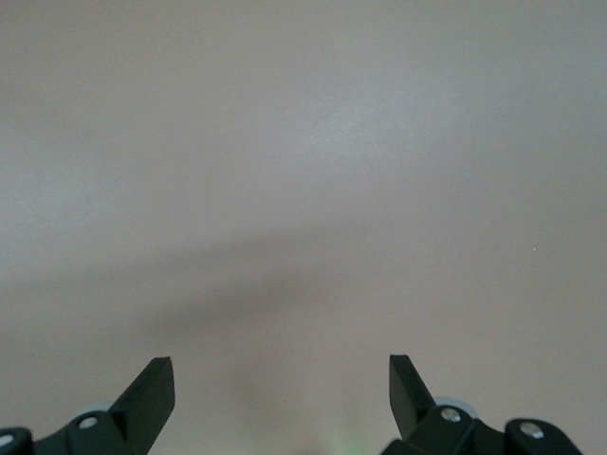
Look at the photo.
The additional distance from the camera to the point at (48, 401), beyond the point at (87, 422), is 23.5 in.
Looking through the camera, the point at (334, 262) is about 25.6 in away.
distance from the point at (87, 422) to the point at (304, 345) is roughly 23.4 in
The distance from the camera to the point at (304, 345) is 26.6 in.
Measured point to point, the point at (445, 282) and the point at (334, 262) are 7.9 in apart.
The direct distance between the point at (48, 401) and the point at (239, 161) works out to 23.4 in.
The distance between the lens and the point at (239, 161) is 24.7 in.
